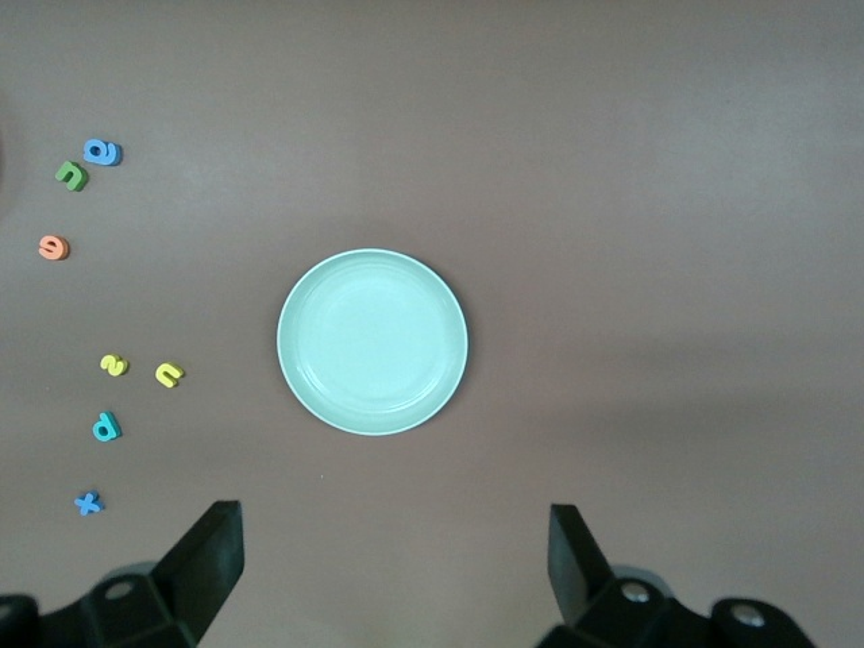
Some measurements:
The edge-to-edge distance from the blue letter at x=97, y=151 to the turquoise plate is 0.225 m.
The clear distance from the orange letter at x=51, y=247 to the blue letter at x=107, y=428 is 0.173 m.
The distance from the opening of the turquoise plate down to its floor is 0.020 m.
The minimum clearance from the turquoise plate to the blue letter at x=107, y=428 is 0.212 m.
